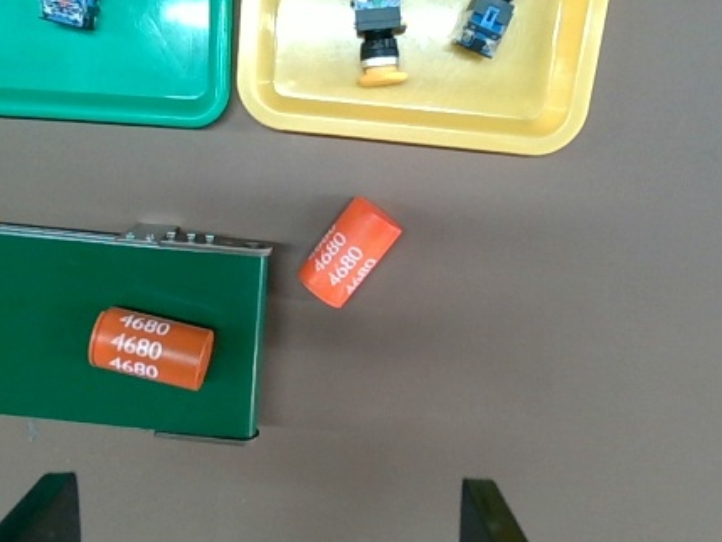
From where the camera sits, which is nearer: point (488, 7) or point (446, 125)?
point (488, 7)

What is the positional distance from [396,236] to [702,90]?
265 mm

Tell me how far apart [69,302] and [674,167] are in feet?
1.596

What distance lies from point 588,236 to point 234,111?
30.6 centimetres

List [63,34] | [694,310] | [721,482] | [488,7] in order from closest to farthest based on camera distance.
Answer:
[488,7], [63,34], [694,310], [721,482]

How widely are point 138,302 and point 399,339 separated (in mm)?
221

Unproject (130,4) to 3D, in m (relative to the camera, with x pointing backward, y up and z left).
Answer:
(-0.492, 0.209, 0.180)

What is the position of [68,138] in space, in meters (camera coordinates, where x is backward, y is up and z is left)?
(-0.518, 0.109, 0.241)

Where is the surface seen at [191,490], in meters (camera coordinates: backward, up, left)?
(-0.603, -0.205, 0.159)

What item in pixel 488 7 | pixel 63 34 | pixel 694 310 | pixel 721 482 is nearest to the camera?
pixel 488 7

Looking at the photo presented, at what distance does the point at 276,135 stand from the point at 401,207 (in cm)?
11.7

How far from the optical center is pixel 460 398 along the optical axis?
0.583 m

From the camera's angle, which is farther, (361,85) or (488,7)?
(361,85)

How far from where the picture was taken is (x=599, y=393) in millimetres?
583

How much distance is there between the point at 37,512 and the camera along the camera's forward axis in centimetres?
12.6

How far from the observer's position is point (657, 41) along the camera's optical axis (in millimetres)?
509

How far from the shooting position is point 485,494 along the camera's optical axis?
140mm

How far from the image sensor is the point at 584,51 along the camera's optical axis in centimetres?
48.7

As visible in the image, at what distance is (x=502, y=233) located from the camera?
546 millimetres

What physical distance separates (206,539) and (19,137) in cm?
40.3

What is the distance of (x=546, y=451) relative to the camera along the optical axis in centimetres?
59.8

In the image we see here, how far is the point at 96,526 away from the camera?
0.611 meters
